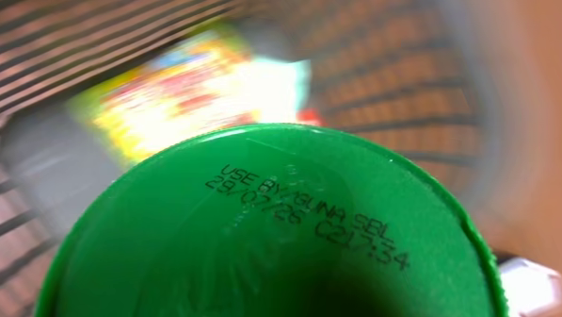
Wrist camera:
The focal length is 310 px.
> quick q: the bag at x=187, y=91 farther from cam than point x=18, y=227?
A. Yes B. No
A
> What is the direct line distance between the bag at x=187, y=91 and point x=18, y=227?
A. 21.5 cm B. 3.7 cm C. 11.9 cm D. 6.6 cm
A
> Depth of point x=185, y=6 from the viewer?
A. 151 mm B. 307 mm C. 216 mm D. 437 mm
B
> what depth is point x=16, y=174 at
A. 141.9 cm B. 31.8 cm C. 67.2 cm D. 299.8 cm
B
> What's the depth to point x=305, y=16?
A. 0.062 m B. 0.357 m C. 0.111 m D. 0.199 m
B
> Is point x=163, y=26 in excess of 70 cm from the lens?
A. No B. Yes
A
